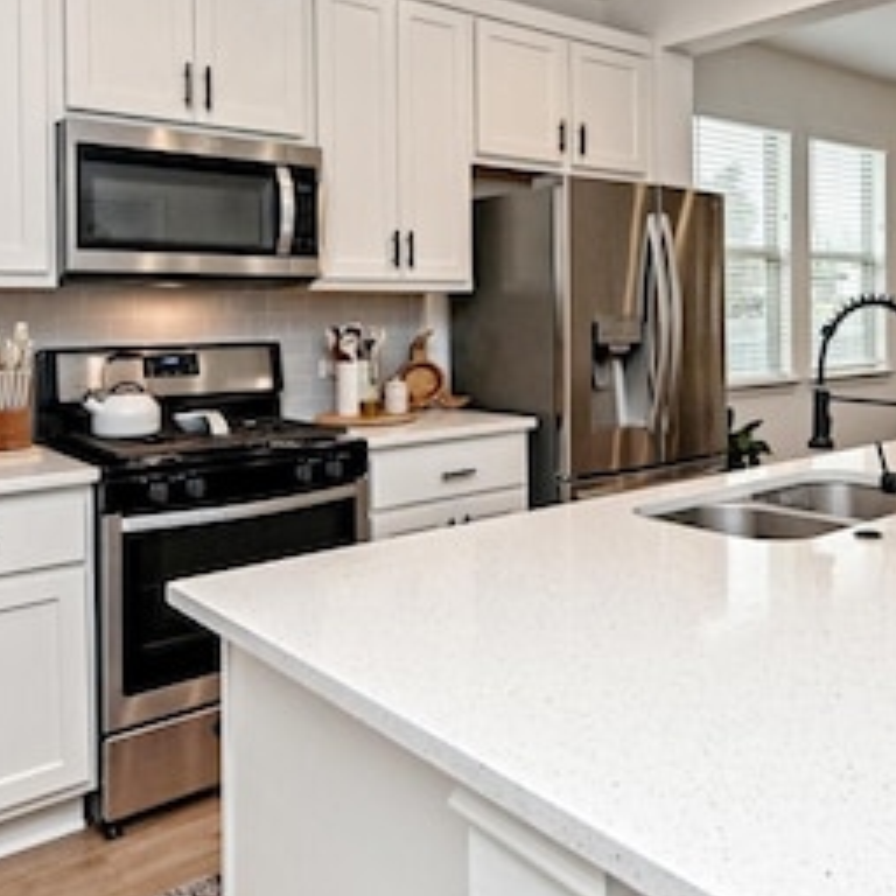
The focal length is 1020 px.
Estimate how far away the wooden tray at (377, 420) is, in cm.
340.6
